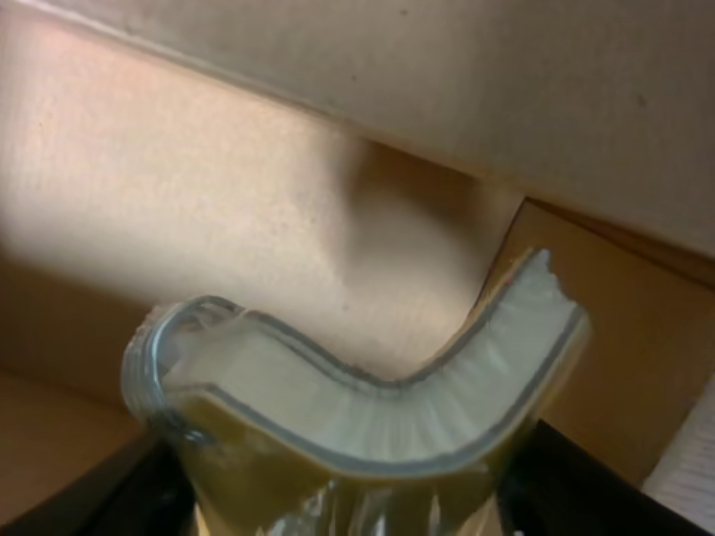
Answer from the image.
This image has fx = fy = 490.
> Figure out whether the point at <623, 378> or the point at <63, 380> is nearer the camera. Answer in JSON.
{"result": "point at <623, 378>"}
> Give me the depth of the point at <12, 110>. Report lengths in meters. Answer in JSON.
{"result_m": 0.156}
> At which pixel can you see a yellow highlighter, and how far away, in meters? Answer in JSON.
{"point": null, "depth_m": null}
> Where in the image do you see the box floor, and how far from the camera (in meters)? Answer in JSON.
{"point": [3, 432], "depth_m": 0.164}
